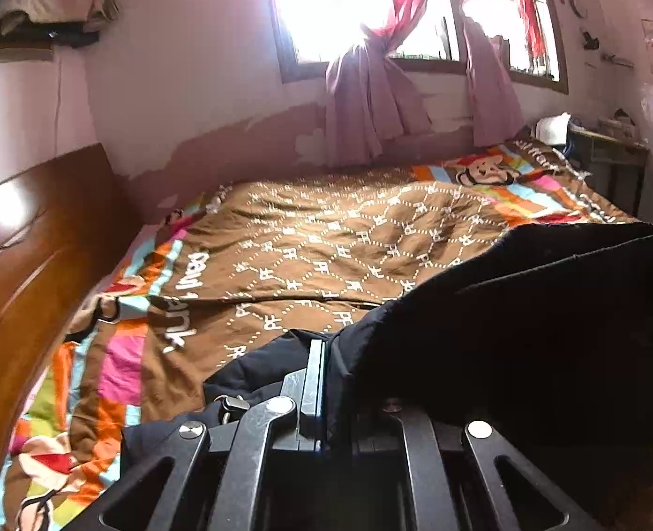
Can you see whether the brown patterned quilt seen at (328,240) or the point at (114,148) is farther from the camera? point at (114,148)
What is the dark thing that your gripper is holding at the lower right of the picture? It looks like a piece of black fabric, perhaps a garment.
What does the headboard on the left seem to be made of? Polished wood.
what is distance of the point at (121,106) to the camera
(in centimeters) Just the number. 96.2
Along the viewing direction, how far away is the point at (526,106)? (in centimeters) Just the number. 117.2
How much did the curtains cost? Can't tell from a photo.
